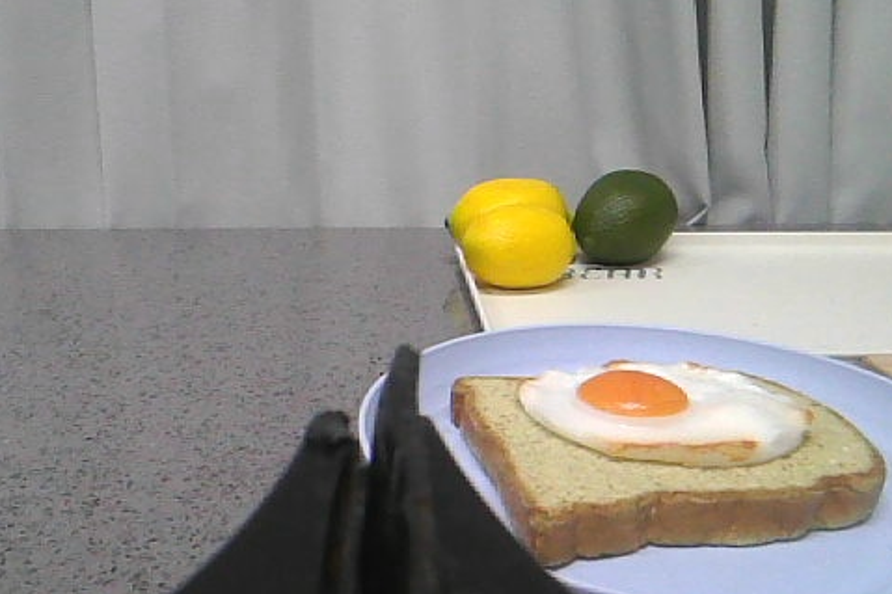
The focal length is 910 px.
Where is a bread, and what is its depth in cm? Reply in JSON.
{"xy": [580, 503], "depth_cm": 29.6}
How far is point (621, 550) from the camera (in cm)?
29.8
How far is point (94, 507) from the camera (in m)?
0.343
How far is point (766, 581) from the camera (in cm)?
29.1
